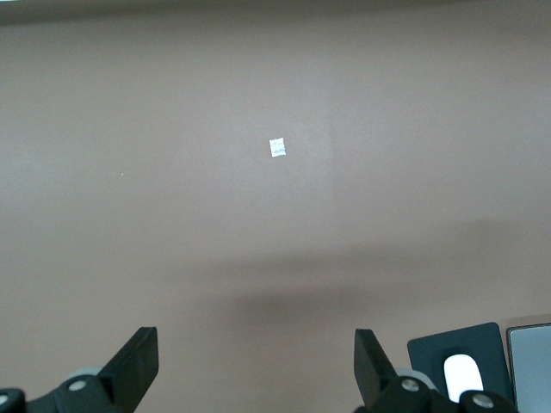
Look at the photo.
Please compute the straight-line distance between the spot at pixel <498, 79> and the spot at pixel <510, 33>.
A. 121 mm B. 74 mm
B

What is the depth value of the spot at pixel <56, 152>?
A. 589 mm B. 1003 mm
A

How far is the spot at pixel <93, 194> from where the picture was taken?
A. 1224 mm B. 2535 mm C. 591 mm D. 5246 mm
C

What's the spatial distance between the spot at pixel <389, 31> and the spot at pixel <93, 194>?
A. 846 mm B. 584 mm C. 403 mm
B

